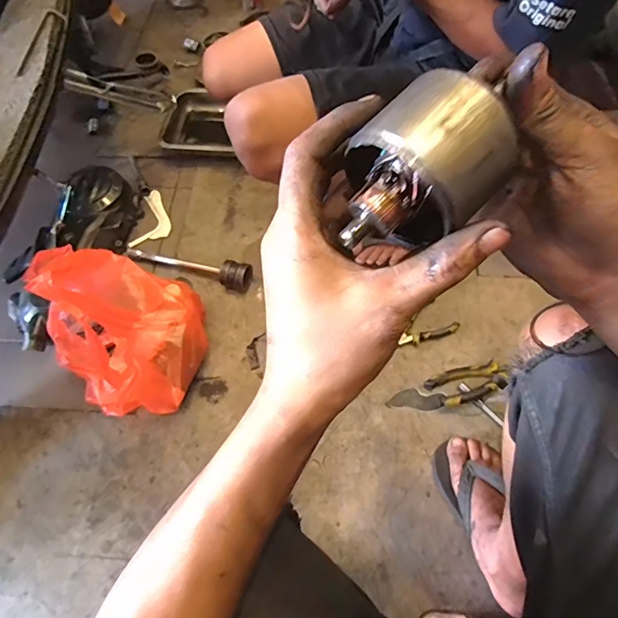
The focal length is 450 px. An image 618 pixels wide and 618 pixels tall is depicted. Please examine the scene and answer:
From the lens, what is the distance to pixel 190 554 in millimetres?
225

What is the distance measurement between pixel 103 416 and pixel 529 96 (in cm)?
79.1

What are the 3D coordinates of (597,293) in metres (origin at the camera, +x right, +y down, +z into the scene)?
(0.157, -0.009, 0.246)

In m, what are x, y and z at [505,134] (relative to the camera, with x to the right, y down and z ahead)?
(0.078, -0.070, 0.178)

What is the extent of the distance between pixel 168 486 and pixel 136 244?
1.627ft

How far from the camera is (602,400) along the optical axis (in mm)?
335

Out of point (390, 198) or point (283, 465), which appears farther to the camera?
point (283, 465)

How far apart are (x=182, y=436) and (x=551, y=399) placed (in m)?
0.61

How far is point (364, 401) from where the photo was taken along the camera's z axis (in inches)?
31.34

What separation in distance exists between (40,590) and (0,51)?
87.8 centimetres

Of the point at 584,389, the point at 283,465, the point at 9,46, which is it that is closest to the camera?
the point at 283,465

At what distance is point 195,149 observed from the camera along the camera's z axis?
1.07 metres

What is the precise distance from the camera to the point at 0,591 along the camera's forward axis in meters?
0.67

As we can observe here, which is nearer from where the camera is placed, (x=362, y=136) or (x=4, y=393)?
(x=362, y=136)

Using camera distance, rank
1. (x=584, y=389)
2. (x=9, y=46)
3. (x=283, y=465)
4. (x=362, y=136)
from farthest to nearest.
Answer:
(x=9, y=46) → (x=584, y=389) → (x=283, y=465) → (x=362, y=136)

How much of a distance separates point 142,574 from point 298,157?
0.23 m

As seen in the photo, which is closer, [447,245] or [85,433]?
[447,245]

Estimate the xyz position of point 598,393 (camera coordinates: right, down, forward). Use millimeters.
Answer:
(215, 63, 336)

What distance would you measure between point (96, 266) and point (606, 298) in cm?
71.4

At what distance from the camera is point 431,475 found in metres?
0.73

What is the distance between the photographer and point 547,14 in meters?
0.55

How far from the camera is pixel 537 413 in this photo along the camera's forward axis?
1.227 ft

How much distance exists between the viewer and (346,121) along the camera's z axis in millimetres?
200
